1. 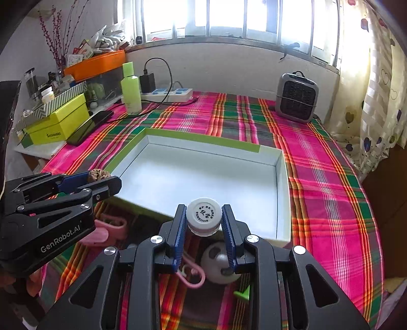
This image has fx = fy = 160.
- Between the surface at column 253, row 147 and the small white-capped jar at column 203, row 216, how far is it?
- 16.1 cm.
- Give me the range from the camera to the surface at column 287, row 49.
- 39.8 cm.
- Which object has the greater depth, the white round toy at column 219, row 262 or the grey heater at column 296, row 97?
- The grey heater.
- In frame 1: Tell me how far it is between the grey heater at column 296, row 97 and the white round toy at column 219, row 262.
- 41.9 cm.
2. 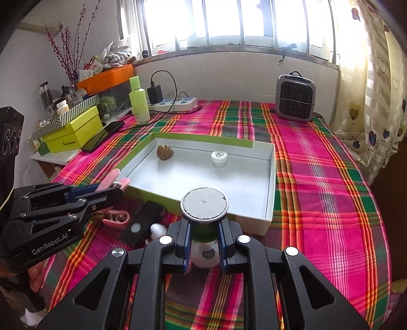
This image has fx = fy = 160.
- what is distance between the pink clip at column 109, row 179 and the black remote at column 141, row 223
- 6.5 cm.
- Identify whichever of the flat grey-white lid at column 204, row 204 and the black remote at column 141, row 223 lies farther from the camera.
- The black remote.
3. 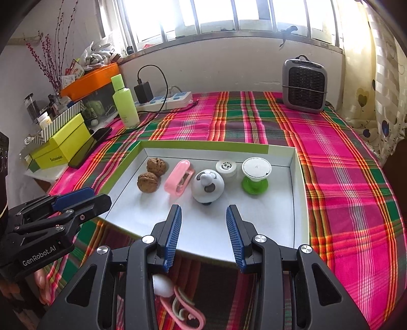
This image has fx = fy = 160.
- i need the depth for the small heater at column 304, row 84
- 26.6 cm.
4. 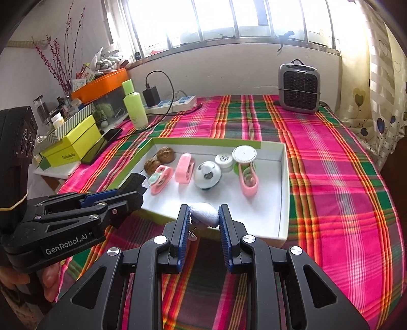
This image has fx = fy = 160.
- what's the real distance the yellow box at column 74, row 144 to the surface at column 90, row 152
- 7.4 cm.
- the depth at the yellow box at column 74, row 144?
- 36.7 cm.
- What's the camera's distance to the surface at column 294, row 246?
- 6.6 cm.
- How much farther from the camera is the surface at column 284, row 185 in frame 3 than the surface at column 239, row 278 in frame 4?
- 5.3 cm.
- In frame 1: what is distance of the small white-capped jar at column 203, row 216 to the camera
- 10.9 cm.
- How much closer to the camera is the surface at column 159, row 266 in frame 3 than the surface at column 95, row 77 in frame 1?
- 35.5 cm.
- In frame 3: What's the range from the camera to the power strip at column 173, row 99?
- 42.0 cm.
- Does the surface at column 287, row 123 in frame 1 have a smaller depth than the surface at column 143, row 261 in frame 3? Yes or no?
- No.
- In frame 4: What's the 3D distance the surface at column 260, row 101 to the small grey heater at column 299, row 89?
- 14.9 cm.
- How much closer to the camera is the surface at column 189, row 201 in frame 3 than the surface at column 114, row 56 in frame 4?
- 25.2 cm.
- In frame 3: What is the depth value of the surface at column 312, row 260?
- 5.4 cm.
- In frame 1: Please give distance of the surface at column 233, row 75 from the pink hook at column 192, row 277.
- 64.2 cm.
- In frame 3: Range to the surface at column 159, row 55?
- 48.0 cm.
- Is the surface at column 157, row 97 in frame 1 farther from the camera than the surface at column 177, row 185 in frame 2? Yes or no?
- Yes.
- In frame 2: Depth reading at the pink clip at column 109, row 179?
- 14.3 cm.
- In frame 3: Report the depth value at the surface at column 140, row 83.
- 42.4 cm.
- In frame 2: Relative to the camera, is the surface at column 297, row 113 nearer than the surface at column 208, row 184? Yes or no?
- No.
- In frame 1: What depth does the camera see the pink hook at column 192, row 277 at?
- 12.2 cm.
